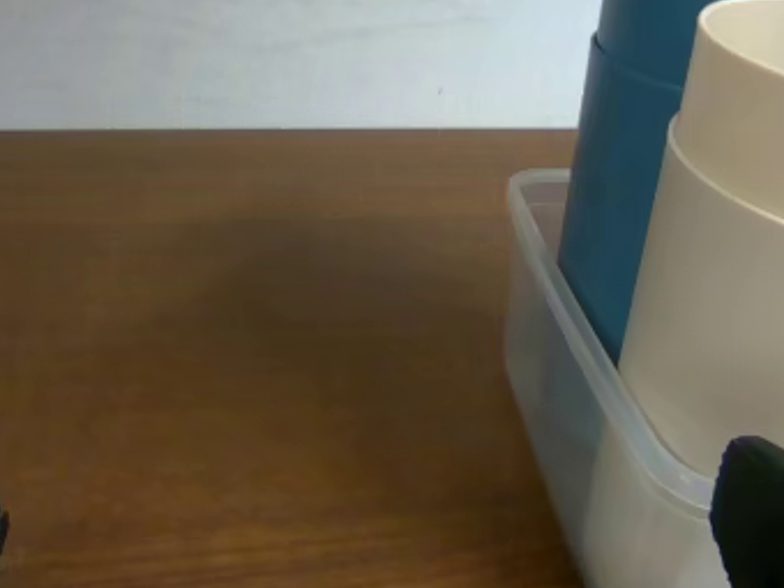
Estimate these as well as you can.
Q1. lateral/vertical alignment correction for the container at <630, 501>
Measure in centimetres.
A1. right by 8.1cm and down by 10.3cm

Q2. Tell me how far the end effector's fingertips are from the blue cup at <621, 111>. Measure in centimetres.
A2. 20.3cm

Q3. How far should I advance the hand so its fingertips are level with the container at <630, 501>? Measure in centimetres.
A3. 9.3cm

